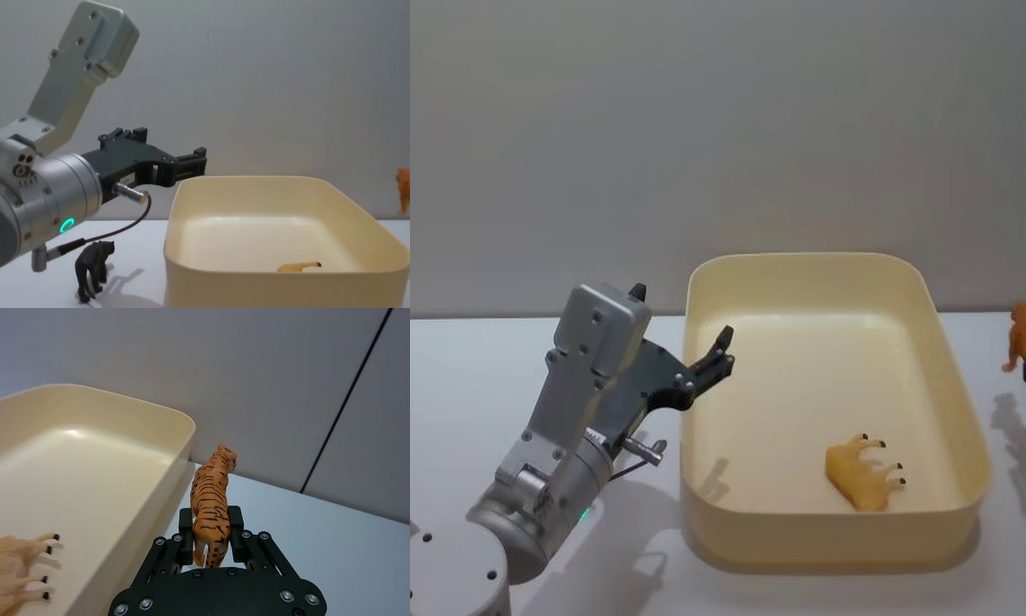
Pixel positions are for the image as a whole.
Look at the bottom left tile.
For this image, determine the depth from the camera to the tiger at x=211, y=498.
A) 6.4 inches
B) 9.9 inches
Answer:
A
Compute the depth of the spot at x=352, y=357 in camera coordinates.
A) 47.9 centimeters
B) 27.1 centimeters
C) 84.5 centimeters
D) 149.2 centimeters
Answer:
B
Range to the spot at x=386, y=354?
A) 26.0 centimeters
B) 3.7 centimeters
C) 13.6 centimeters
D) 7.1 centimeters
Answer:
A
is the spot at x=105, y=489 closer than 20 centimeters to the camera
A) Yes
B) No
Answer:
B
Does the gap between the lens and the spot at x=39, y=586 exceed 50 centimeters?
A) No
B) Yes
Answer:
A
